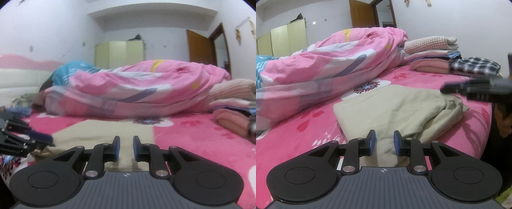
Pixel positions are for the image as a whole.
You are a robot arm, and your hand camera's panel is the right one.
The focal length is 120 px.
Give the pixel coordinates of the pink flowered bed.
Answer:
(416, 76)

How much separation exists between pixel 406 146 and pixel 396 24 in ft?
8.169

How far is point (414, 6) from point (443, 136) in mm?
2133

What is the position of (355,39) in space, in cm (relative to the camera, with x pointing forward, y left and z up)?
(63.8, 17.8, 40.1)

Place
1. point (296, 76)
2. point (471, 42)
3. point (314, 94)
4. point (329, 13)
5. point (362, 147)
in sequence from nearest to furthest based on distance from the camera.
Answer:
point (362, 147) → point (296, 76) → point (314, 94) → point (471, 42) → point (329, 13)

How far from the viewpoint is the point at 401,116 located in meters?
0.191

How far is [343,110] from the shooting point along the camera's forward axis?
0.842ft

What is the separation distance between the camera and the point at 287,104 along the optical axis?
1.196 ft

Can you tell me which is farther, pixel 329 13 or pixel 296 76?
pixel 329 13

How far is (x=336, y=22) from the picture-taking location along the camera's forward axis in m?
2.069

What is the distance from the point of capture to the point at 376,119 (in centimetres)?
19.3

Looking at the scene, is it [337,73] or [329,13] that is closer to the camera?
[337,73]

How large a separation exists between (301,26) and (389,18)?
2414 mm

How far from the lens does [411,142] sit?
98 mm

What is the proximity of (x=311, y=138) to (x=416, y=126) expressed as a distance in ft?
0.802

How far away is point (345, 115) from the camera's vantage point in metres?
0.231

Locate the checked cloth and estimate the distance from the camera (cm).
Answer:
[475, 66], 43.1 cm

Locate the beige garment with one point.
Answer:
(393, 109)

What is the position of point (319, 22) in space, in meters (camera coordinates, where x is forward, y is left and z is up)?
(1.873, 1.425, 1.836)

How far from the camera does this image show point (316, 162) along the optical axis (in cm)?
5.9
